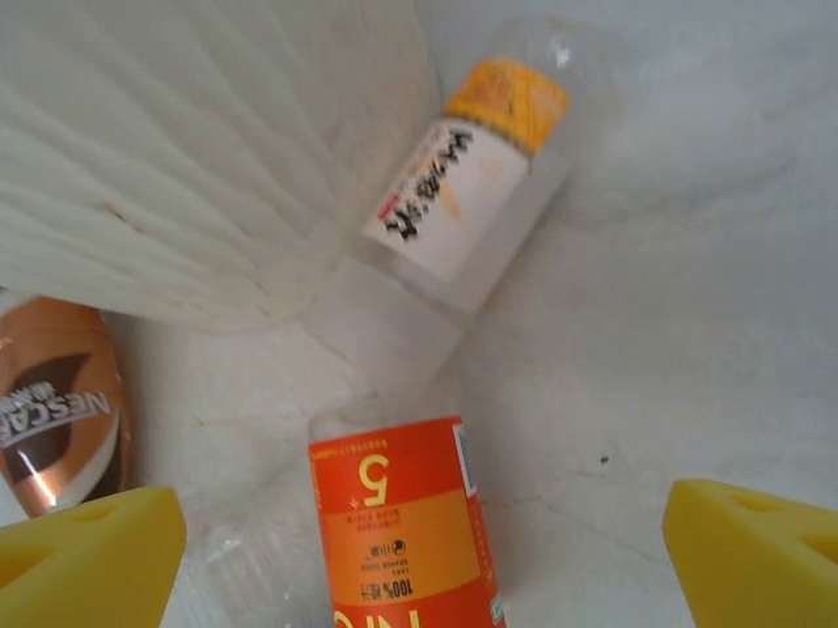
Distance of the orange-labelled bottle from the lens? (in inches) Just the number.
6.3
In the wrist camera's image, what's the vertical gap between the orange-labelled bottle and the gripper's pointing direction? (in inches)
2.3 down
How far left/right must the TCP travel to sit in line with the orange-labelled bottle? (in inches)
0.2 to the left
